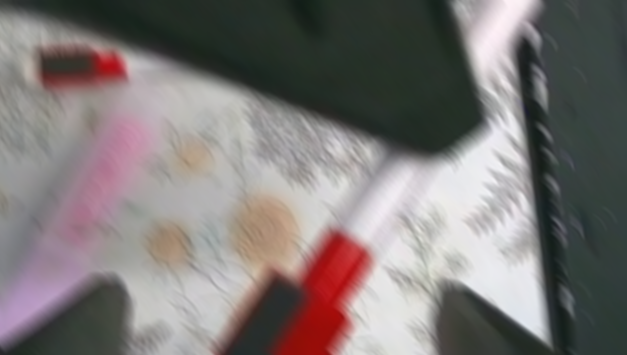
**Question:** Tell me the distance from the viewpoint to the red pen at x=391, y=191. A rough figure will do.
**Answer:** 13 cm

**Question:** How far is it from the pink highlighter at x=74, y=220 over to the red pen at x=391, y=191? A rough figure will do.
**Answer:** 20 cm

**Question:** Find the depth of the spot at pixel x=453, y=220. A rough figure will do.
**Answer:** 33 cm

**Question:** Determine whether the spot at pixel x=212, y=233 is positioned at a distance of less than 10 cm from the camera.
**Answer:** No

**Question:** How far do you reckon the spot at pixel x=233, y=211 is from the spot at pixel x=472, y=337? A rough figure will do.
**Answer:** 21 cm

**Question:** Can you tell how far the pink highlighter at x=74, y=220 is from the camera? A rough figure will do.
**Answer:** 30 cm

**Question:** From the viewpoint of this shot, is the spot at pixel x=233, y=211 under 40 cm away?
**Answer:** Yes

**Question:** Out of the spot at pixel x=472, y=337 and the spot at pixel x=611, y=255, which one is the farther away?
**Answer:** The spot at pixel x=611, y=255

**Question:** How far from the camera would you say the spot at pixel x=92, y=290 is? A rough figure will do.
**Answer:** 14 cm

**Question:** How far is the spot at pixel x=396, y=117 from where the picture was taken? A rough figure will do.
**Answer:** 12 cm

